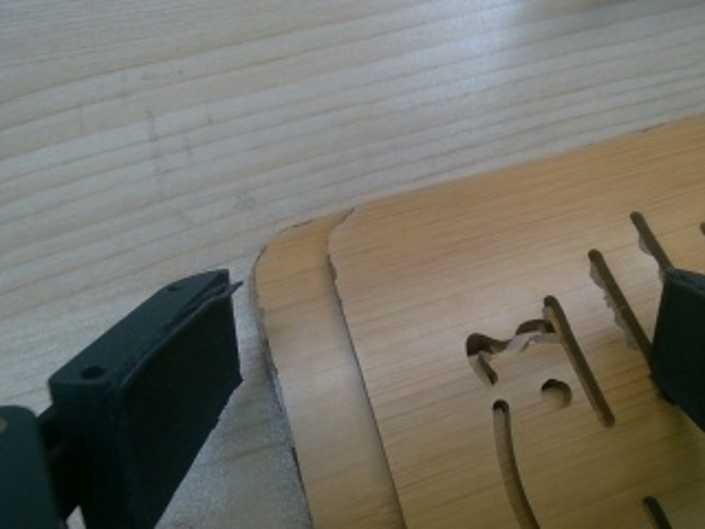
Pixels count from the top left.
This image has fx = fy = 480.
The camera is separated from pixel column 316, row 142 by 5.4 inches.
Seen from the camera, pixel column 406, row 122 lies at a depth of 5.5 inches.
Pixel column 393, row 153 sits 5.3 inches from the camera.
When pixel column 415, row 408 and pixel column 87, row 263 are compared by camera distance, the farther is pixel column 87, row 263.
